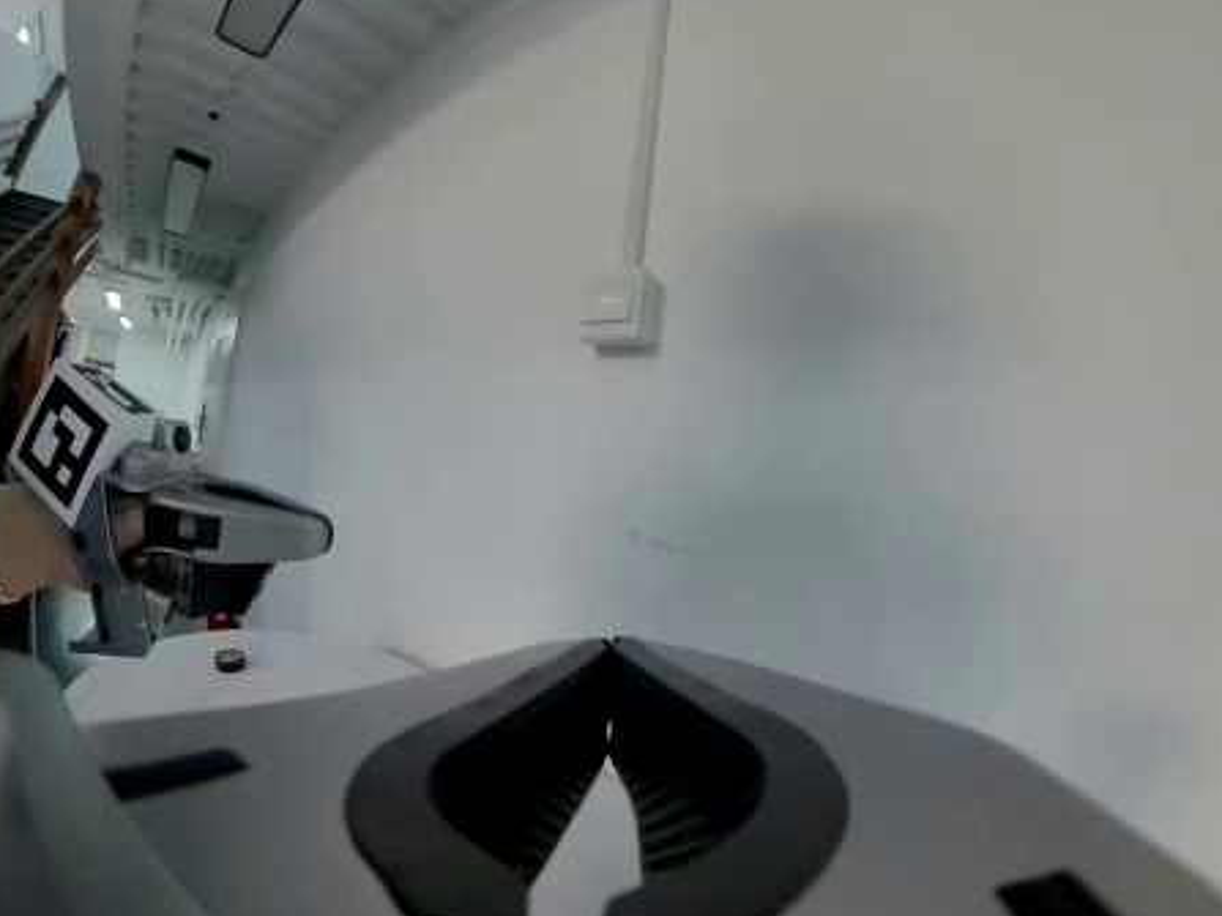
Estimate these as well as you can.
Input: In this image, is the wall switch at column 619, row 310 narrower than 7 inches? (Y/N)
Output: Y
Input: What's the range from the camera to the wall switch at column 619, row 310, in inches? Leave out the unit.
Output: 18.0
